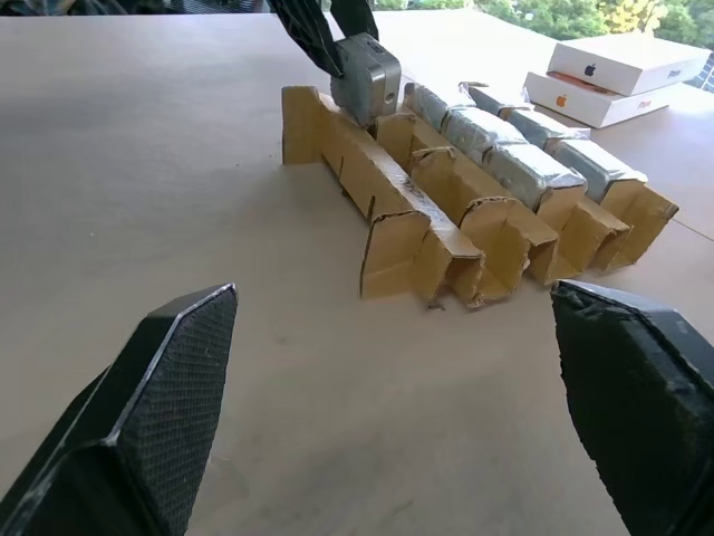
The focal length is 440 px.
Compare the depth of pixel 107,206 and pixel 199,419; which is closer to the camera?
pixel 199,419
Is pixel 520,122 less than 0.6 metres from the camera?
Yes.
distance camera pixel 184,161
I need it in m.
0.273
